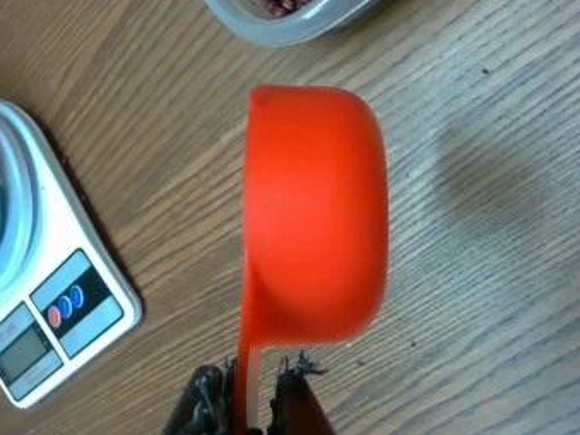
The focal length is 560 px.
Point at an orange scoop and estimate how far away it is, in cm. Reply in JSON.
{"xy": [315, 156], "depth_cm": 9.4}
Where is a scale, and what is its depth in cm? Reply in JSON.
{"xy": [50, 307], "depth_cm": 38.7}
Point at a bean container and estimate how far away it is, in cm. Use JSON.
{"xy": [240, 2], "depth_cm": 25.4}
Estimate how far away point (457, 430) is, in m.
0.278
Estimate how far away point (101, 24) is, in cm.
37.7
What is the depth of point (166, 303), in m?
0.363
